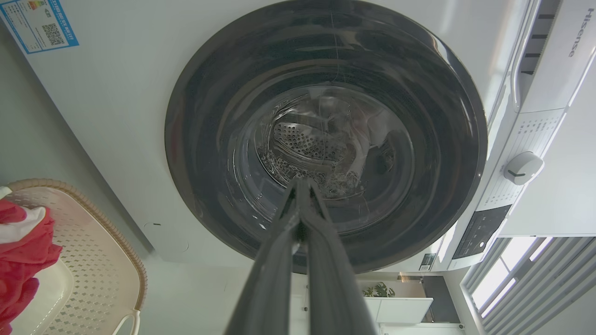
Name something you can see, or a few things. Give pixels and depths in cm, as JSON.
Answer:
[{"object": "washing machine", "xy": [116, 121], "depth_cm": 35.2}]

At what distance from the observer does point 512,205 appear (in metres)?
0.37

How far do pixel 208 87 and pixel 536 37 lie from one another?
372 mm

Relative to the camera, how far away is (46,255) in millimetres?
305

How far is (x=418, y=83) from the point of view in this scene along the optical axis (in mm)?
255

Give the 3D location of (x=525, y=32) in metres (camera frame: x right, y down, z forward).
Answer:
(0.242, -0.139, 0.228)

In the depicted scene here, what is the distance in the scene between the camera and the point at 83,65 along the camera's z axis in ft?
1.00

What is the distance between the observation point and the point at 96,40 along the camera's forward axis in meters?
0.28

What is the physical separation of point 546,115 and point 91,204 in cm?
62.7

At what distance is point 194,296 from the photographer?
2.613 ft

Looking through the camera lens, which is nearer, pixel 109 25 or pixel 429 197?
pixel 109 25

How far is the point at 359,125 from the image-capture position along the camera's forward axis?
35.3 centimetres

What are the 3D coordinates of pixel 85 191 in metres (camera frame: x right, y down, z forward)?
(-0.419, 0.056, 0.440)

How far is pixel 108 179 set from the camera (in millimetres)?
441

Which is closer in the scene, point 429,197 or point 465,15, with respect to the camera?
point 465,15

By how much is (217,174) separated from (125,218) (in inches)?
13.20

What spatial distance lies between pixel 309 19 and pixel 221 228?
36.5 centimetres
